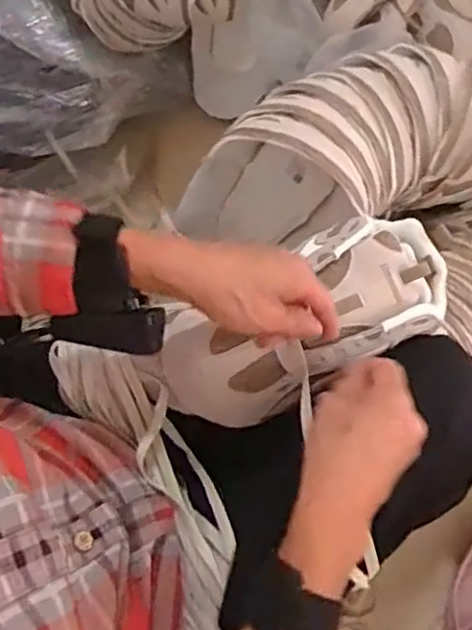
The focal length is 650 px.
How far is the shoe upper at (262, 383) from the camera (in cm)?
52.4
